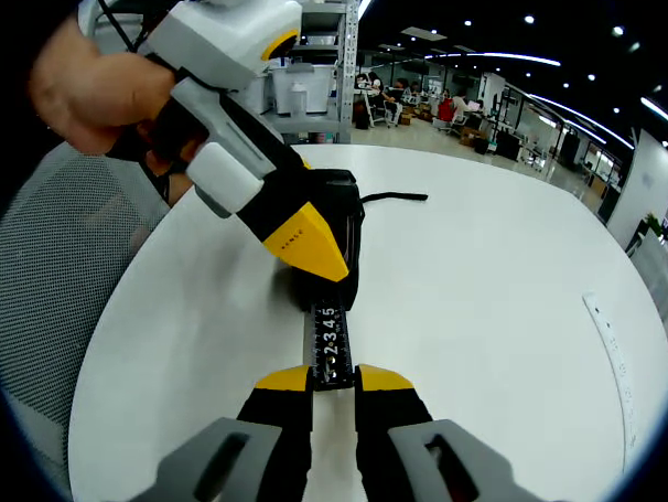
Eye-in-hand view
* **the spot at pixel (487, 329) depth from viewpoint:** 15 cm
* **measured depth of the spot at pixel (239, 268):** 20 cm
* **the spot at pixel (236, 187)–the spot at pixel (239, 268) distance:** 12 cm
* **proximity winner the spot at pixel (148, 295) vs the spot at pixel (333, 115):** The spot at pixel (148, 295)
* **foreground pick, the spot at pixel (214, 342) vs the spot at pixel (236, 187):** The spot at pixel (236, 187)
* **the spot at pixel (426, 442) distance to camera:** 4 cm
